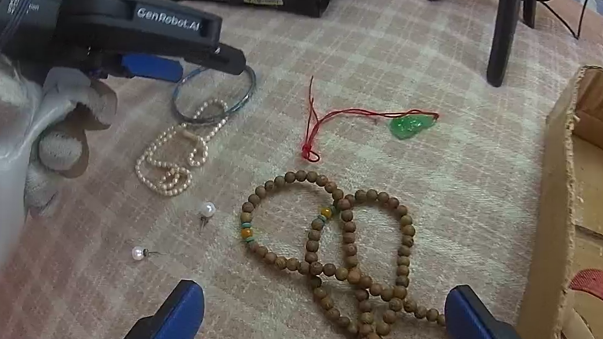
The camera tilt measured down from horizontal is 57°.
